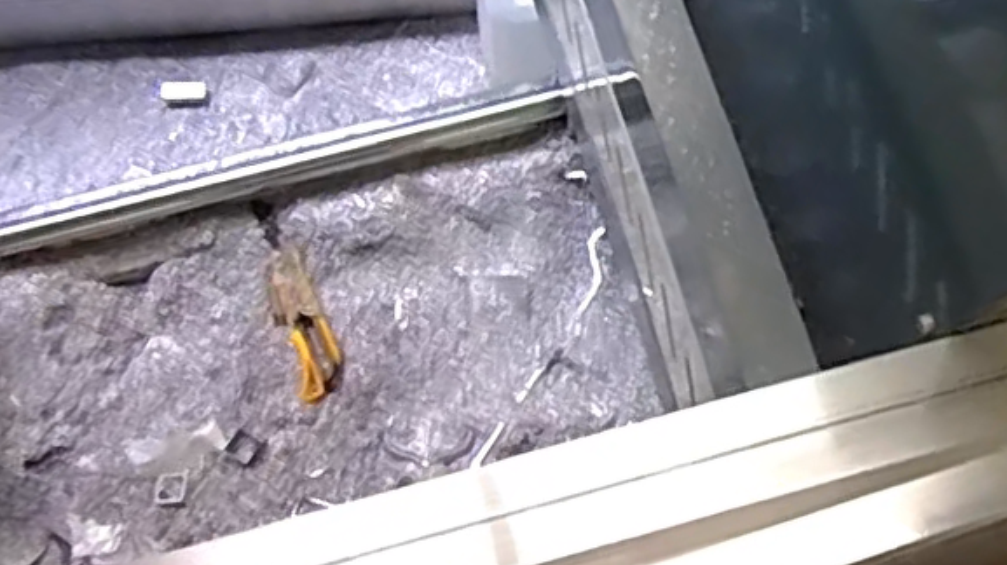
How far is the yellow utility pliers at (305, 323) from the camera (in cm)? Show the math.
Opposite edges: (279, 246), (326, 395)
Physical span parallel to the image plane ≈ 14.5 cm
Apparent span = √((326 - 279)² + (395 - 246)²) = 156 px
Focal length ≈ 980 px
Depth = focal length · physical span / apparent span = 980 · 14.5 / 156 = 91.1 cm
